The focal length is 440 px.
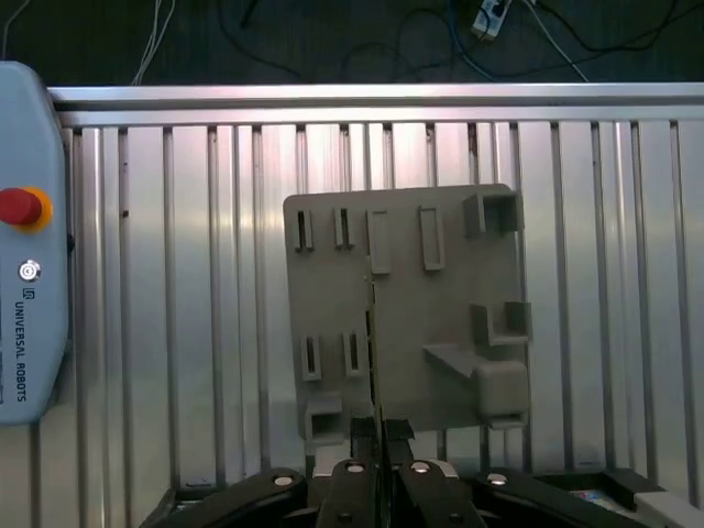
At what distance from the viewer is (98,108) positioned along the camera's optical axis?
0.388 meters

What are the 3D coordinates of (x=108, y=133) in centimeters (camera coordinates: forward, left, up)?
(38.7, 21.6, 12.2)

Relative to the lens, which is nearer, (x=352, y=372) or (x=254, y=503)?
(x=254, y=503)

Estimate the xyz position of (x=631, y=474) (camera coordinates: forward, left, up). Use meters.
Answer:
(0.378, -0.247, -0.179)

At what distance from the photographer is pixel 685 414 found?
40.4 cm

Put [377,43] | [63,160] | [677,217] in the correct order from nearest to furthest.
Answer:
[63,160], [677,217], [377,43]

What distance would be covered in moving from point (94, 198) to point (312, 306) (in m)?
0.218

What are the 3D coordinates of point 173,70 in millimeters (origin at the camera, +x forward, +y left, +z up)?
(1208, 495, 558)

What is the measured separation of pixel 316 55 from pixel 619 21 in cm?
91.4

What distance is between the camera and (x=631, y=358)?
40.2 cm

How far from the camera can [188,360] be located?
38.3 centimetres

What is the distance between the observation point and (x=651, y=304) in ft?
1.328

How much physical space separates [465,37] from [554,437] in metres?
1.200

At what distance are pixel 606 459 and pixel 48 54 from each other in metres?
1.554

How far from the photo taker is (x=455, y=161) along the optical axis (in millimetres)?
401

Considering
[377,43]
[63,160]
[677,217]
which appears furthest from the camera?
[377,43]

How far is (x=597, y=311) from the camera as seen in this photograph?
403 mm

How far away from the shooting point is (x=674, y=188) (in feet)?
1.364

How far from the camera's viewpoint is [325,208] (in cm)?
38.5

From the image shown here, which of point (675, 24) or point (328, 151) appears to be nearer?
point (328, 151)

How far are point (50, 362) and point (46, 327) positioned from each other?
0.028 meters

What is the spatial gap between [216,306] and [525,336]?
10.44 inches
